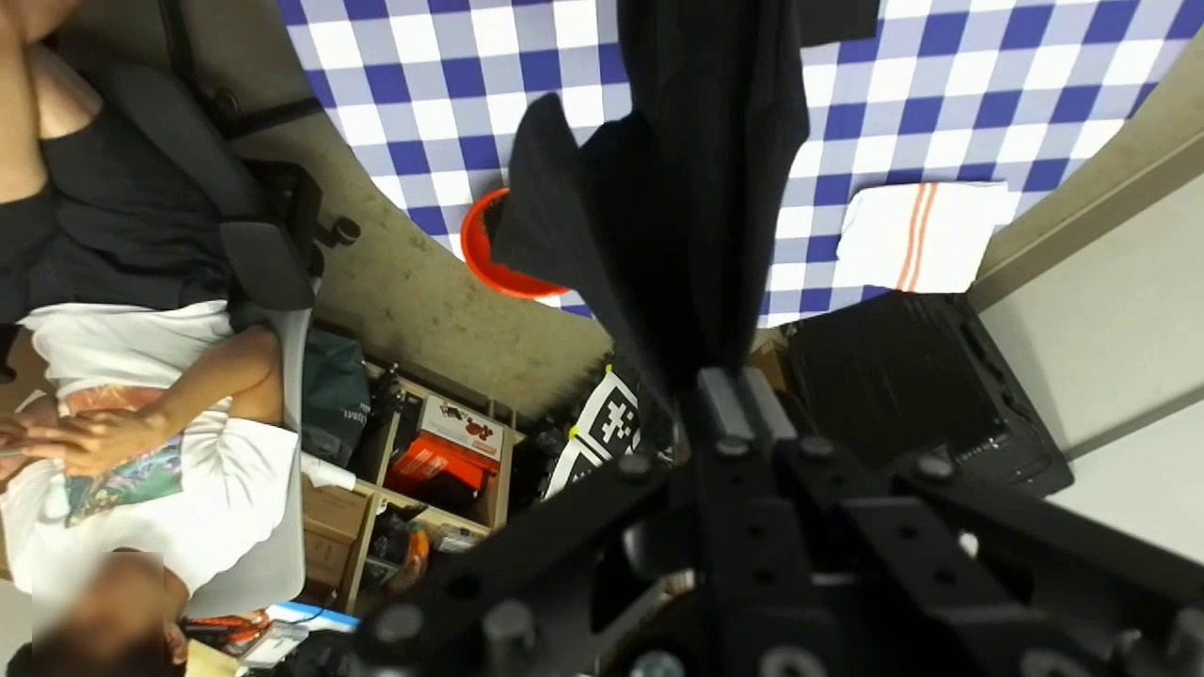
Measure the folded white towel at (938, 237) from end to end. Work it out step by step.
Physical size: about 19.4 cm
Edges: (840, 237), (991, 237)
Size in the image = 991 - 840 = 151 px
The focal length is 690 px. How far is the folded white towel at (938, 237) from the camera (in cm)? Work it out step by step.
Distance from the camera = focal length * physical size / size in the image = 690 * 19.4 / 151 = 88.6 cm
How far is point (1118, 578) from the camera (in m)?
0.098
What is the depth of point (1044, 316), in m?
1.726
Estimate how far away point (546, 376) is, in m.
2.361
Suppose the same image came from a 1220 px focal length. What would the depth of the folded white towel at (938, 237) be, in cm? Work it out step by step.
Distance from the camera = focal length * physical size / size in the image = 1220 * 19.4 / 151 = 156.7 cm
